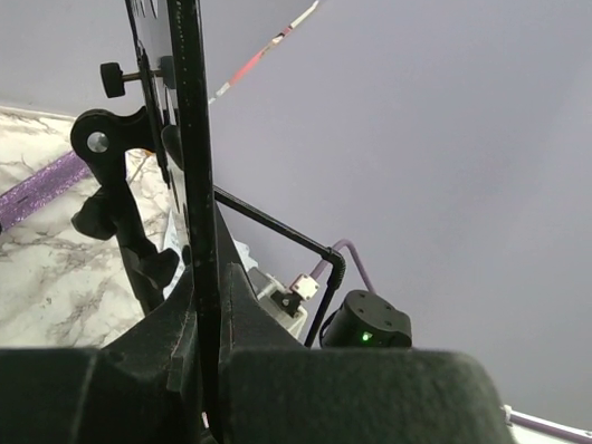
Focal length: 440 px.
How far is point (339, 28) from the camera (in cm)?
80.6
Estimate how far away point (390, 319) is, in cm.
40.5
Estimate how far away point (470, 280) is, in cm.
72.3
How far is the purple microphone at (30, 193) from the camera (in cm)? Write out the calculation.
Actual span: about 3.9 cm
Opposite edges: (23, 182), (40, 208)
Apparent span = sqrt((40 - 23)^2 + (208 - 182)^2) = 31 px
Depth = focal length * actual span / apparent span = 440 * 3.9 / 31 = 55.4 cm
